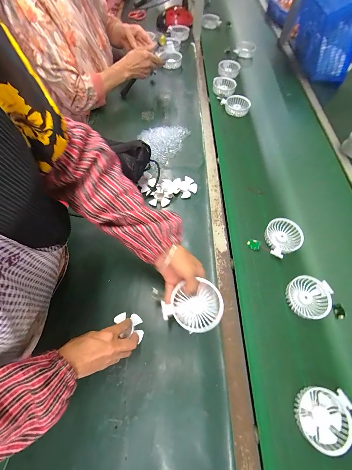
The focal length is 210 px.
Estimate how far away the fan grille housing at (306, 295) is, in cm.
45.6
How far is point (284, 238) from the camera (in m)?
0.503
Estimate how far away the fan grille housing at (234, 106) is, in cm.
75.0
